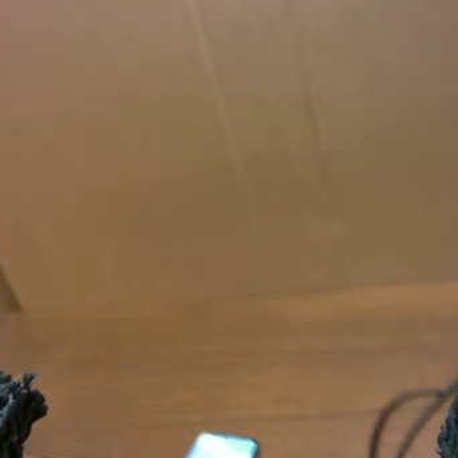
Looking through the camera, the phone is about 46.3 cm away.
The sideways correction needed to align the end effector with the phone is 2.4 cm to the left.
In the gripper's frame, the phone's up/down displacement from the approach line is 33.2 cm down.
